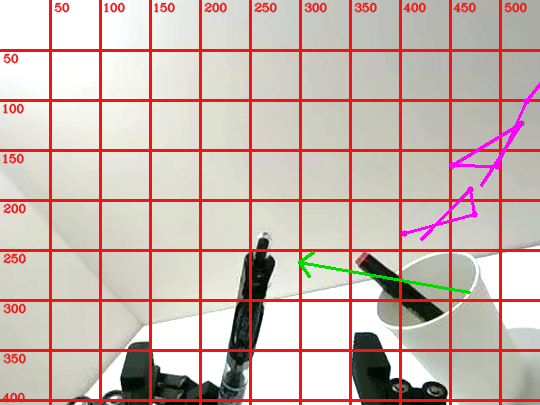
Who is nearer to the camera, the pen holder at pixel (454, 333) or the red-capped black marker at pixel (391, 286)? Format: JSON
{"value": "pen holder"}
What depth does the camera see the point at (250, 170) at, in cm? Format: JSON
{"value_cm": 64.9}
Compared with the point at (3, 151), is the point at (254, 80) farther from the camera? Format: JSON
{"value": false}
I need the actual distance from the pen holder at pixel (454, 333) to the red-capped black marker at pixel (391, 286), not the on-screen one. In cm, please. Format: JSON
{"value_cm": 6.7}
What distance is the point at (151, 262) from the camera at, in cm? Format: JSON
{"value_cm": 88.2}
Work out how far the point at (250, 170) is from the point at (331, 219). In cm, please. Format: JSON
{"value_cm": 12.5}
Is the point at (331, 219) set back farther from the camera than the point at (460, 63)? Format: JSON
{"value": true}
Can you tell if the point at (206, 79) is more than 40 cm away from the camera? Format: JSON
{"value": true}
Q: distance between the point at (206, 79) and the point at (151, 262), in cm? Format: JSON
{"value_cm": 41.4}
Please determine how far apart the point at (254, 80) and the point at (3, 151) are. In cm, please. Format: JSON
{"value_cm": 59.2}
